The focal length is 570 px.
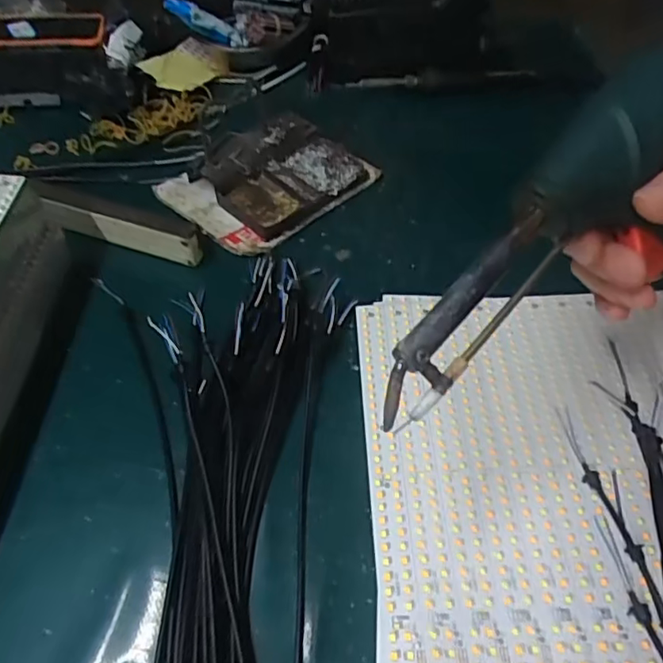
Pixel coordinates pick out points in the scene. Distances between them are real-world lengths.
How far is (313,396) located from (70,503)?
14.3 cm

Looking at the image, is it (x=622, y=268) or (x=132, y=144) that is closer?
(x=622, y=268)

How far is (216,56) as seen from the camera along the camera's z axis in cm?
58.6

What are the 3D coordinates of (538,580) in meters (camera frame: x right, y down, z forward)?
(0.097, 0.116, 0.269)

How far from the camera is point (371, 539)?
29.0 centimetres

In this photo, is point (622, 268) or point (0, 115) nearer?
point (622, 268)

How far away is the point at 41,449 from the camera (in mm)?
329

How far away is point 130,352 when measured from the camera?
36.8 centimetres

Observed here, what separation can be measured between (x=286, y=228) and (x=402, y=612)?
0.28 meters

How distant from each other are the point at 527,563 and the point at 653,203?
17.1cm

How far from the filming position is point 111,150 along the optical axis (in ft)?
1.65

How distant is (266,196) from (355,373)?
17.8 cm

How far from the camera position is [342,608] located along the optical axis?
270 mm

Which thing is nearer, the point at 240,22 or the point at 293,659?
the point at 293,659

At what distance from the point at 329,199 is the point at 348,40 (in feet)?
0.66

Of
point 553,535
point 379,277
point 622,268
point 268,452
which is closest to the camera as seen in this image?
point 622,268

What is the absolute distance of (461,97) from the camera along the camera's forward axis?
1.798 ft

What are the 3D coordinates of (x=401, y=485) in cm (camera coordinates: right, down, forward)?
(3.7, 8.1, 30.2)

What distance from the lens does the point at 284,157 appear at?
18.90 inches

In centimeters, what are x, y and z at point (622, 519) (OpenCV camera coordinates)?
(14.4, 9.4, 28.5)

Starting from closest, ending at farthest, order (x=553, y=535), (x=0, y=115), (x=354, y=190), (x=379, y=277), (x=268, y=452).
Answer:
(x=553, y=535) → (x=268, y=452) → (x=379, y=277) → (x=354, y=190) → (x=0, y=115)

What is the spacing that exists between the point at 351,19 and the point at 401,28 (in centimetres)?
4.8

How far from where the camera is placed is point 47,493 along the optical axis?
30.7cm
